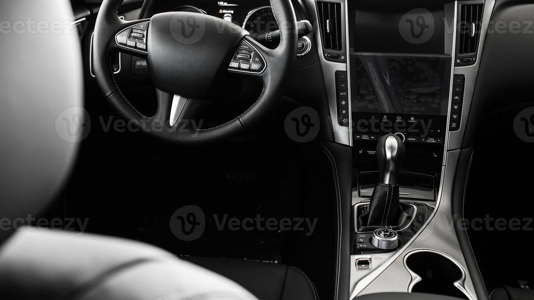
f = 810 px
- the steering wheel at (192, 49) depth estimate (centimeters): 137
- distance from camera to the point at (193, 23) (centimeters): 138
- the point at (526, 120) vs the cup holder at (435, 273) farther: point at (526, 120)
- point-to-point distance the point at (526, 120)–the steering wheel at (192, 49) (centimeters): 81
- lens-to-center console at (400, 138) distance (centimeters): 155
- the point at (107, 276) or the infotainment touchscreen at (400, 69) farther away: infotainment touchscreen at (400, 69)
